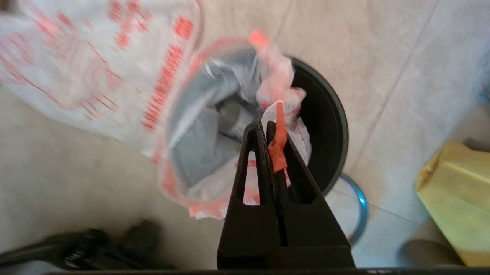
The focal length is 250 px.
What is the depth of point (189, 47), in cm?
57.4
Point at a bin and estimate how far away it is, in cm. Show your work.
Pixel: (325, 126)
Edge pixels: (312, 68), (335, 182)
Span in the image = √((335 − 312)² + (182 − 68)²) = 116 px
Actual span ≈ 16.6 cm
Depth = focal length × actual span / span in the image = 250 × 16.6 / 116 = 35.8 cm
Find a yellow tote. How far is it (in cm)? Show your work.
Pixel: (455, 203)
Edge pixels: (452, 141), (452, 247)
Span in the image = 247 − 141 = 106 px
Actual span ≈ 24.0 cm
Depth = focal length × actual span / span in the image = 250 × 24.0 / 106 = 56.6 cm
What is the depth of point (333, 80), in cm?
58.9
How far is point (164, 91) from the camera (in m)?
0.587
